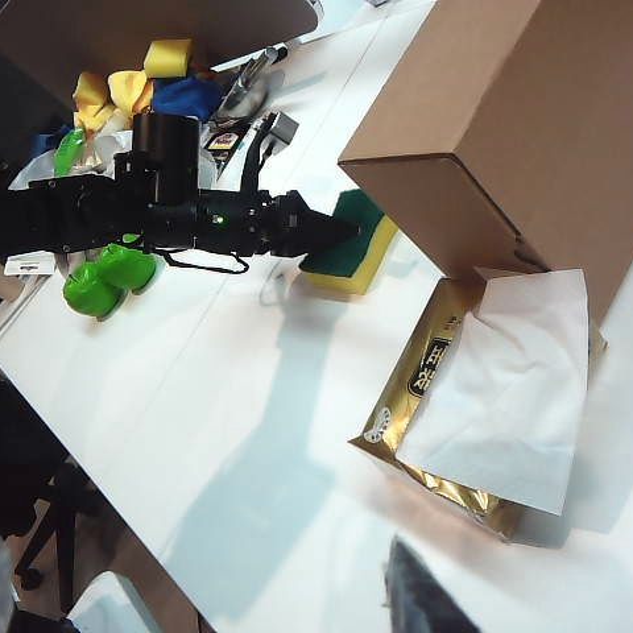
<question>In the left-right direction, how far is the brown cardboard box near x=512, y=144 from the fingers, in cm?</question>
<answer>13.1 centimetres to the right</answer>
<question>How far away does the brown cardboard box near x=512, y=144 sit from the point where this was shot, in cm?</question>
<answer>30.3 centimetres</answer>
